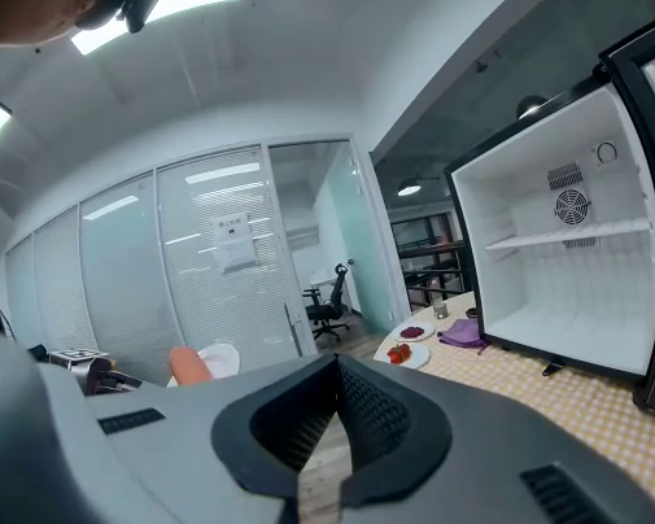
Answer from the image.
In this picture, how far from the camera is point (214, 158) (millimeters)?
~1528 millimeters.
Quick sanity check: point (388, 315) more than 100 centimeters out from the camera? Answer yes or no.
Yes.
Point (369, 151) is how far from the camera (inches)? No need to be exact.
~72 inches.
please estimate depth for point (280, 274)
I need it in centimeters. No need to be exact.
~161 centimeters.
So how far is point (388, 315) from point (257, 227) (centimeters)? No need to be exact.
~155 centimeters.
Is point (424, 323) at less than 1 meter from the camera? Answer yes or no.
Yes.
